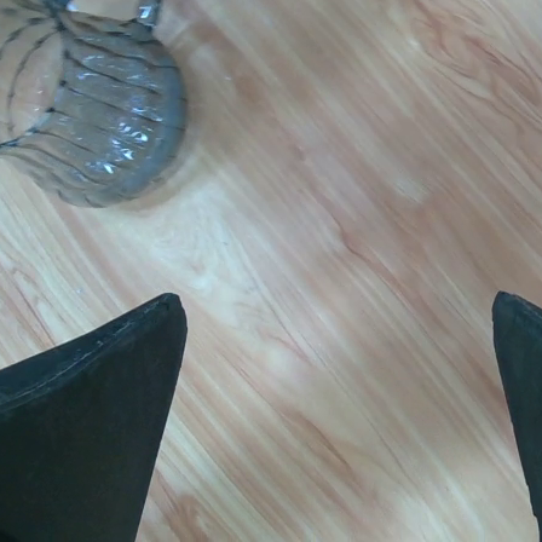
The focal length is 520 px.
The side offset from the fingertips to the jug works out to 0.121 m left.
The gripper's remaining advance to be level with the jug is 0.121 m.
